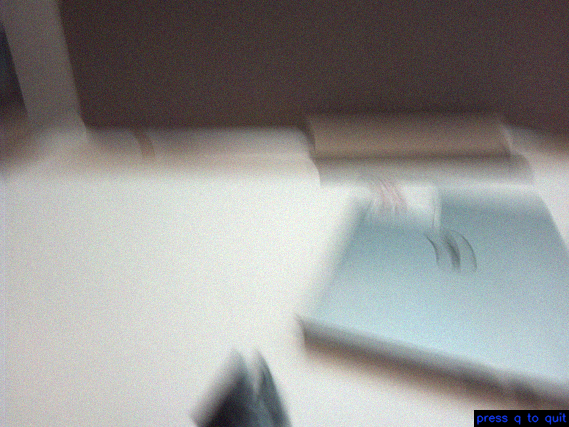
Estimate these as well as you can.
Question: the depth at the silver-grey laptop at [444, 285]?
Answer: ~0.369 meters

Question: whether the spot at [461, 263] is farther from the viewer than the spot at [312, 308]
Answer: yes

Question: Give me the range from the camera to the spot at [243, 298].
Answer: ~0.379 meters

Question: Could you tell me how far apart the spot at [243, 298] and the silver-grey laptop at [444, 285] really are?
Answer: ~0.185 meters

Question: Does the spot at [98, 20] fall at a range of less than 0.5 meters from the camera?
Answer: no

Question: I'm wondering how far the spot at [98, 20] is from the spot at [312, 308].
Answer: ~0.628 meters

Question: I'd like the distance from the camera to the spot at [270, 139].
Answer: ~0.807 meters

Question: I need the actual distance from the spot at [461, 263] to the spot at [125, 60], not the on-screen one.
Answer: ~0.643 meters

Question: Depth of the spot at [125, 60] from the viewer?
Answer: ~0.716 meters

